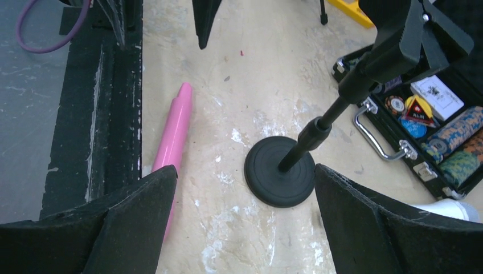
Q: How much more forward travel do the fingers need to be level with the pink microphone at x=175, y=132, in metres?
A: 0.158 m from the fingertips.
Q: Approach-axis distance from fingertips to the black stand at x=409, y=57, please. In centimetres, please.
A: Close to 3.1 cm.
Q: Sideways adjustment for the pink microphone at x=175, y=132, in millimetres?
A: Roughly 95 mm to the left.
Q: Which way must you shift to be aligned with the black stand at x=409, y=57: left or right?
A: Right, as far as I can tell.
